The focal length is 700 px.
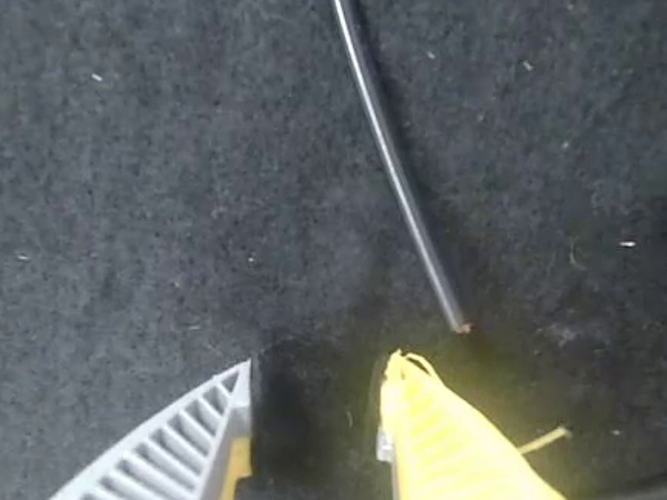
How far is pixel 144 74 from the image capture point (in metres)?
0.124

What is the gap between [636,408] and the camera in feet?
0.383

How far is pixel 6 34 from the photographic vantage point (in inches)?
5.00

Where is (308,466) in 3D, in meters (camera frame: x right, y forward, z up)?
(-0.004, 0.124, -0.039)

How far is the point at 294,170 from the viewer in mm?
122

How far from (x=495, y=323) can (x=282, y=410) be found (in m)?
0.040

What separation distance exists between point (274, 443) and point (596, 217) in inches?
2.66

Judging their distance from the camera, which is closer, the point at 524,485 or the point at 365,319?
the point at 524,485

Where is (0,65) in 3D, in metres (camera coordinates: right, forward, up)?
(-0.060, 0.127, 0.033)

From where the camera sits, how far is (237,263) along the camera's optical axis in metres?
0.124

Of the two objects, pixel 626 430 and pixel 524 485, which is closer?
pixel 524 485

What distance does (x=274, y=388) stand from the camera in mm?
124

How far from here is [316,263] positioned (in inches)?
4.81

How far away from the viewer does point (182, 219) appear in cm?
12.4

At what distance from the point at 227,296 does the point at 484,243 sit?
4.6 cm

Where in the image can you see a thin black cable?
(384, 140)

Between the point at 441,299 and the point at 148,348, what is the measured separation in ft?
0.174
